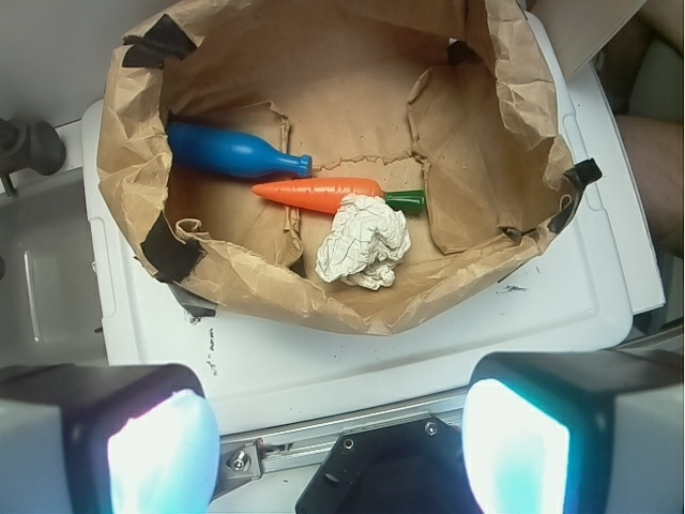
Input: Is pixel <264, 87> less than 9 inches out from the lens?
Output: no
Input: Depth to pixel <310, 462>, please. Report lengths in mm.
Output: Pixel <310, 462> sits about 263 millimeters away.
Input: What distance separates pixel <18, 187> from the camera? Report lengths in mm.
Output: Around 308 millimeters.
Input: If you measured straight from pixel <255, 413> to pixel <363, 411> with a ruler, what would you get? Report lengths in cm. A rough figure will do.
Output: About 8 centimeters, straight-line.
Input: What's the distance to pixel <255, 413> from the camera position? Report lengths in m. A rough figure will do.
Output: About 0.27 meters.
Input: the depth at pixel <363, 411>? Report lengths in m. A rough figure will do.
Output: It's roughly 0.27 meters from the lens.
